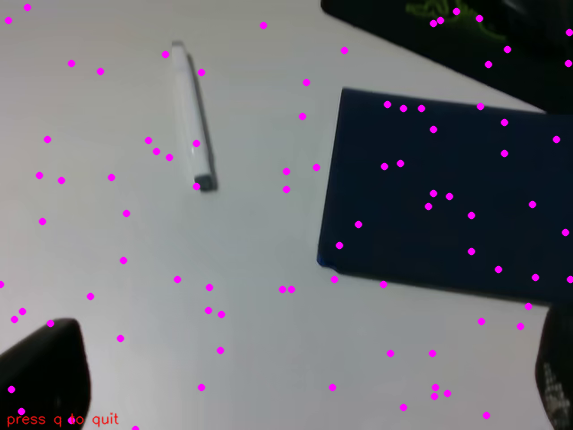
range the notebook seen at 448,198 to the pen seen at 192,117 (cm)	20.4
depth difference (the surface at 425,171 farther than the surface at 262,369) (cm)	6.7
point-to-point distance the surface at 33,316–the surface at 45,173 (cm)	11.4
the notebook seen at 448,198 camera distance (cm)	39.9
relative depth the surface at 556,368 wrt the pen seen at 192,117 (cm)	-33.1
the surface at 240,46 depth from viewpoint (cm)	47.8
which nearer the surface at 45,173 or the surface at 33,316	surface at 33,316
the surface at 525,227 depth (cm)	38.8
